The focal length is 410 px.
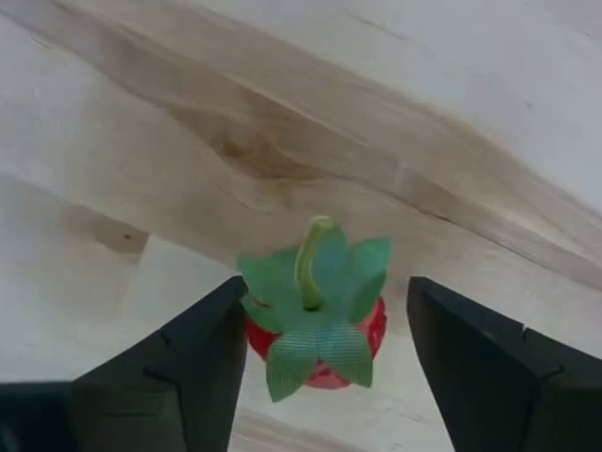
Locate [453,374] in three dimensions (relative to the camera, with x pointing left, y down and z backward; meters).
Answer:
(-0.031, 0.030, -0.083)

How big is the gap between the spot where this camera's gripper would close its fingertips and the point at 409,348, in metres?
0.031

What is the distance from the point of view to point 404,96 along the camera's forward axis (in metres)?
0.094

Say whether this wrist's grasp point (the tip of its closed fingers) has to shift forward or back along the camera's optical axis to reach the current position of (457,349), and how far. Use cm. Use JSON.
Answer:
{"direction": "back", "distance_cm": 2.8}

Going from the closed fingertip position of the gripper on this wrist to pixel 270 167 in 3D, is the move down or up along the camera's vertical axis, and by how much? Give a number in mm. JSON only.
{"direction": "up", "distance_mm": 32}

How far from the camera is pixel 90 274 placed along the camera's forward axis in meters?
0.110

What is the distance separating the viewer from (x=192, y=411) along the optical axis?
0.062 metres

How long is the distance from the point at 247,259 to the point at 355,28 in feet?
0.185

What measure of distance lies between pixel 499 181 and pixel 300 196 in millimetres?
50

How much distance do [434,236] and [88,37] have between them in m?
0.095

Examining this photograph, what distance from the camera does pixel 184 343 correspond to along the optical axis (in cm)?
6.8

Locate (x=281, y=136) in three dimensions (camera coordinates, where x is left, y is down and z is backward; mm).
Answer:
(5, -21, -97)

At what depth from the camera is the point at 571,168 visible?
102 mm

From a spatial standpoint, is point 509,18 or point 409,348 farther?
point 409,348

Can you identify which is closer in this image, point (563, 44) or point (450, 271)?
point (563, 44)

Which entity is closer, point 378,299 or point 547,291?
point 378,299

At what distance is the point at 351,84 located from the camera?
93 millimetres

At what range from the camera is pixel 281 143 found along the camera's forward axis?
9.8cm

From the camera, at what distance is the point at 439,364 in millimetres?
89

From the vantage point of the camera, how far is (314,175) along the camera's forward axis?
0.101m

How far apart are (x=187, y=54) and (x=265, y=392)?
0.098 meters

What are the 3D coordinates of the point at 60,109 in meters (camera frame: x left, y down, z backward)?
(0.056, -0.027, -0.094)

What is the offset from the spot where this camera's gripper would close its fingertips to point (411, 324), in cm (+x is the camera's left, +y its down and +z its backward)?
(-1.8, 0.7, 0.4)
